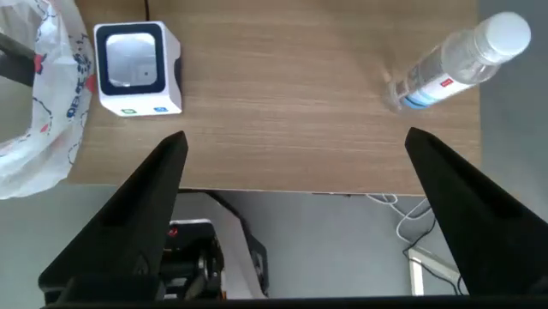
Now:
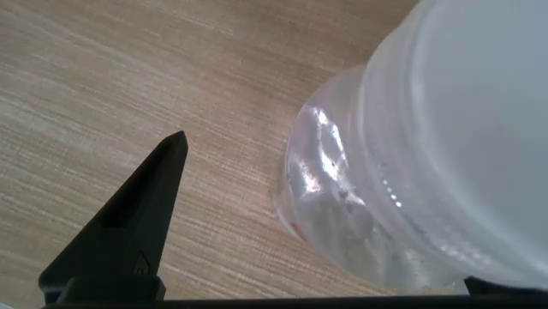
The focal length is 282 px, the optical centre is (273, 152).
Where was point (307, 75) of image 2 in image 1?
[375, 34]
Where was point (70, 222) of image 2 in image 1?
[293, 149]
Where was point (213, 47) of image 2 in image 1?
[319, 35]
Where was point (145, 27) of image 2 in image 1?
[278, 37]
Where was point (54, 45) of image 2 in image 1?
[235, 65]
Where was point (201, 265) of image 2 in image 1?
[362, 145]
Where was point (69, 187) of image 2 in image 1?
[284, 133]
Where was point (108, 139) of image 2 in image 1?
[290, 104]
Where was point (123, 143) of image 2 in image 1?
[298, 103]
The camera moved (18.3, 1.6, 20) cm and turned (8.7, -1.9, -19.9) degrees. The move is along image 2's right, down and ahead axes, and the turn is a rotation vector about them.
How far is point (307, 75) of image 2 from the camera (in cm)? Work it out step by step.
In image 1: (375, 34)
Lens distortion: small
With the camera's turn undone = (375, 34) rotated by (-8.7, 1.9, 19.9) degrees = (407, 121)
Disparity in x = 407 - 307 = 100 px
Pixels from centre = 407 - 273 = 134 px
Depth = (focal length · move right - pixels from centre · move ahead) / disparity = (282 · 18.3 - 134 · 20) / 100 = (5160.6 - 2680) / 100 = 2480.6 / 100 = 24.8 cm
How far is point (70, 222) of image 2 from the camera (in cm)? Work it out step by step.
In image 1: (293, 149)
Lens distortion: small
With the camera's turn undone = (293, 149) rotated by (-8.7, 1.9, 19.9) degrees = (295, 200)
Disparity in x = 295 - 70 = 225 px
Pixels from centre = 295 - 273 = 22 px
Depth = (focal length · move right - pixels from centre · move ahead) / disparity = (282 · 18.3 - 22 · 20) / 225 = (5160.6 - 440) / 225 = 4720.6 / 225 = 21.0 cm
